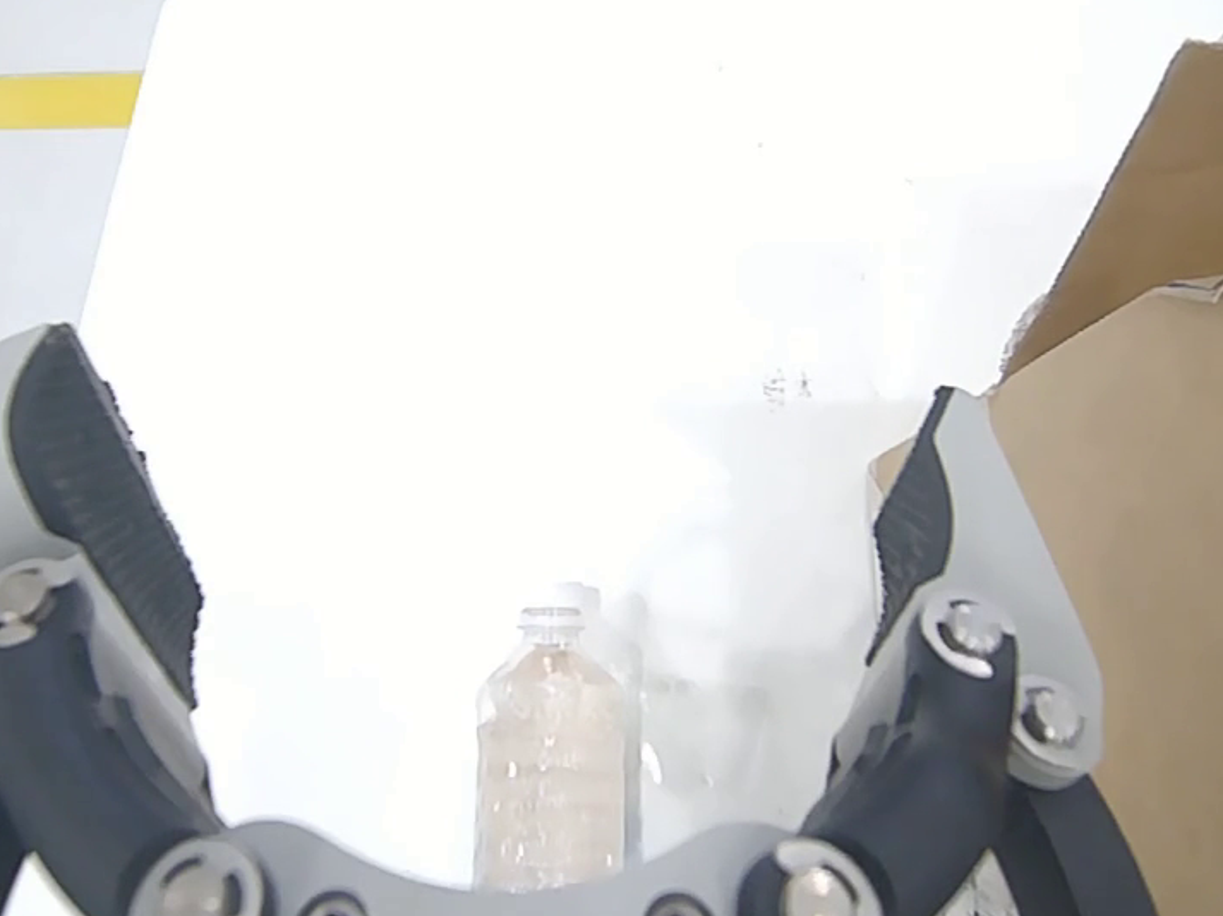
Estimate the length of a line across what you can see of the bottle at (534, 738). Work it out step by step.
Real size ~ 7.4 cm
Edges: (477, 738), (637, 738)
Size in pixels = 637 - 477 = 160 px
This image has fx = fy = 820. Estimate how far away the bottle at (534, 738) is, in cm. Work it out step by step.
Distance = focal length * real size / size in pixels = 820 * 7.4 / 160 = 37.9 cm
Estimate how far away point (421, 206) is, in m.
0.477
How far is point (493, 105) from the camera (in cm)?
48.8
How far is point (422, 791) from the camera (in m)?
0.392
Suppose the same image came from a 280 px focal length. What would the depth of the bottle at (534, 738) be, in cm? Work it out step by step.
Distance = focal length * real size / size in pixels = 280 * 7.4 / 160 = 12.9 cm
